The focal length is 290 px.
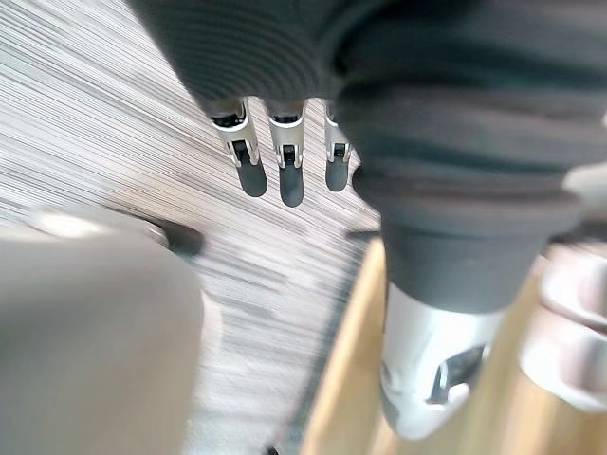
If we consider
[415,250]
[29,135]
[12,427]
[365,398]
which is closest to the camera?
[415,250]

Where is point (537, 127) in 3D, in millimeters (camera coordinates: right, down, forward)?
(37, -18, 47)

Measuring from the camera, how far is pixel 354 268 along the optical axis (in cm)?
73.6

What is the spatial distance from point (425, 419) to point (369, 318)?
551 millimetres

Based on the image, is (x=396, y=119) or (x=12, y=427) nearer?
(x=396, y=119)

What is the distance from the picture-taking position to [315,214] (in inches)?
26.70

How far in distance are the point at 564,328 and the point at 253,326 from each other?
1.689 ft

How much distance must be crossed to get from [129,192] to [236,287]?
263mm

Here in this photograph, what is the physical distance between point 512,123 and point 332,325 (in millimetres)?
708

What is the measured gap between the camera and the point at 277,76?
0.07 metres

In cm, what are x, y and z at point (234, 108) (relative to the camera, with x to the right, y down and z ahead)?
(-2.8, -4.6, 10.4)

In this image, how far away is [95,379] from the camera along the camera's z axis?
133 millimetres

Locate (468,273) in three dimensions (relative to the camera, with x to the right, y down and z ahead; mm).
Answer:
(33, 8, 61)

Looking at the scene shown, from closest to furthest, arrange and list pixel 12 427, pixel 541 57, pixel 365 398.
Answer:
pixel 541 57 < pixel 12 427 < pixel 365 398

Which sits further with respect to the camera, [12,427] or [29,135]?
[29,135]

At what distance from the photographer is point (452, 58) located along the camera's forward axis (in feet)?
0.14

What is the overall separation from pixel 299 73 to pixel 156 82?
22.85 inches

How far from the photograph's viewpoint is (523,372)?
13.08 inches

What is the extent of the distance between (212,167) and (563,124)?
0.58 metres

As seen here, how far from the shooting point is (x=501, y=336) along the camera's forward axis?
38.6cm

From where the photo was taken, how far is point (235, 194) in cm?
59.0

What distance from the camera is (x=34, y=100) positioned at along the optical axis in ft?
1.45

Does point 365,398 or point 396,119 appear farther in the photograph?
point 365,398
